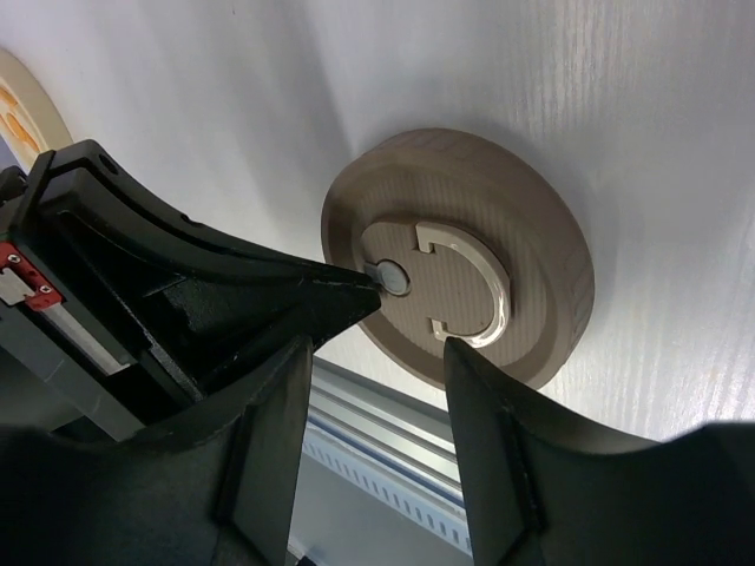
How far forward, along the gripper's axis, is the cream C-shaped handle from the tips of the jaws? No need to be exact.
43 mm
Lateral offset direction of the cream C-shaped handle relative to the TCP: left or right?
right
